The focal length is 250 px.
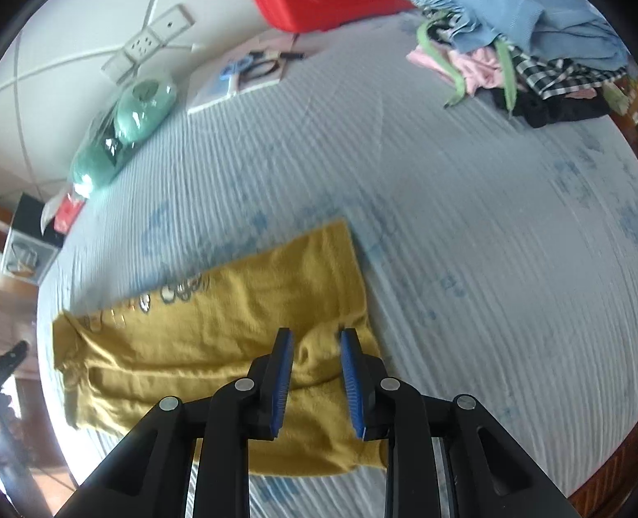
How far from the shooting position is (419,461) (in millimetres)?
43

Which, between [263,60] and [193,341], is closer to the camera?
[193,341]

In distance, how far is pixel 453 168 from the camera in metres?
0.19

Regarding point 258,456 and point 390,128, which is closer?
point 258,456

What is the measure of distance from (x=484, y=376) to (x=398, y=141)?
207mm

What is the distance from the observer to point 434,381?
146 millimetres

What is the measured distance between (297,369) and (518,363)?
0.535 ft

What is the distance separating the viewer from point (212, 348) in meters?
0.19

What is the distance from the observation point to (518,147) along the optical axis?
17.2 centimetres

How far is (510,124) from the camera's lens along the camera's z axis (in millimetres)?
180

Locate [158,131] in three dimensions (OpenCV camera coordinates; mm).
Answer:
(-290, -236, 349)

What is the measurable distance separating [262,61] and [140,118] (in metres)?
0.22

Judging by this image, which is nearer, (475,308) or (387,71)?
(475,308)

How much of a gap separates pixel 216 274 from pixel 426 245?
0.17 m

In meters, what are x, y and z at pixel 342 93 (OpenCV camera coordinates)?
(0.027, -0.191, 0.246)

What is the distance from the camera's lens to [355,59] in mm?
265

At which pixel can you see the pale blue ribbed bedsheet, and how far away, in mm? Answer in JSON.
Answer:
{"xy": [465, 235], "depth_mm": 168}

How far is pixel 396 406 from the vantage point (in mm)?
64
